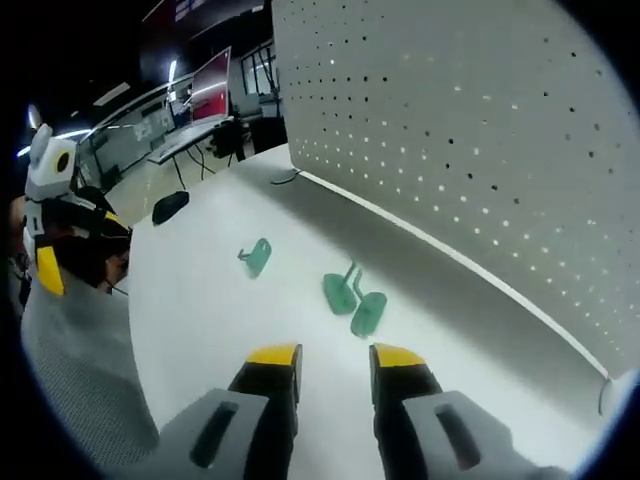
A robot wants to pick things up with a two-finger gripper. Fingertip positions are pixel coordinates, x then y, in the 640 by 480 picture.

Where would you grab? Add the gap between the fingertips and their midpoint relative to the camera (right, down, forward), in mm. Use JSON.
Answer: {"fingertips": [[253, 240], [276, 272]], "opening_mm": 67, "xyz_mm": [-80, 11, 239]}

